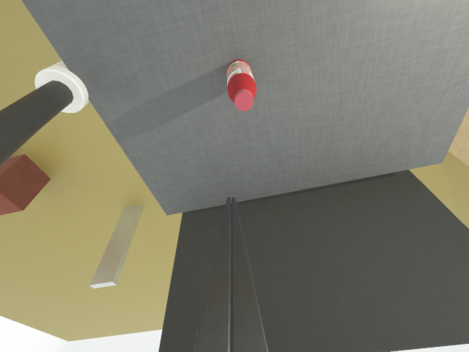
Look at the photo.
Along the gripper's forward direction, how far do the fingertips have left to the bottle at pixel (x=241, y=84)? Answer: 27.1 cm
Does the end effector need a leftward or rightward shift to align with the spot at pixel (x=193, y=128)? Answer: Left
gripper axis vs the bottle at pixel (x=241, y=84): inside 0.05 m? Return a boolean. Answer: True
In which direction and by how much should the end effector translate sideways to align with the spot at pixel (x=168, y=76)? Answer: Left: 13.2 cm
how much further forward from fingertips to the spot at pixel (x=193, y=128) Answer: 39.7 cm
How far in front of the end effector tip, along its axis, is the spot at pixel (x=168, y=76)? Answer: 39.4 cm
